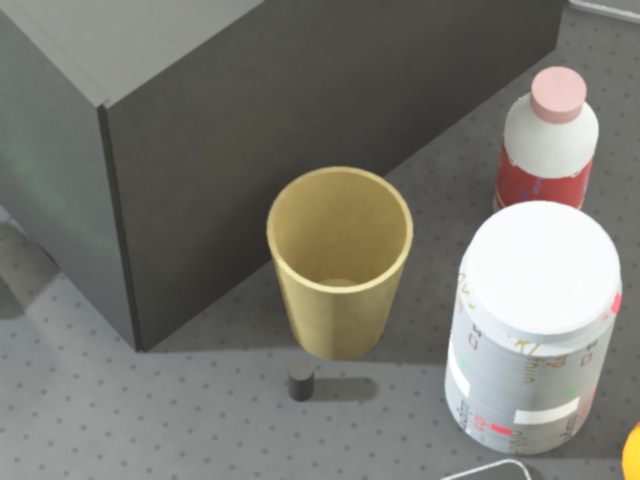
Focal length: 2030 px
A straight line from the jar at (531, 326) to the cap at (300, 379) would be 171mm long.
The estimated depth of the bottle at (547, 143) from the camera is 1138mm.
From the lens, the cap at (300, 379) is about 1143mm away.
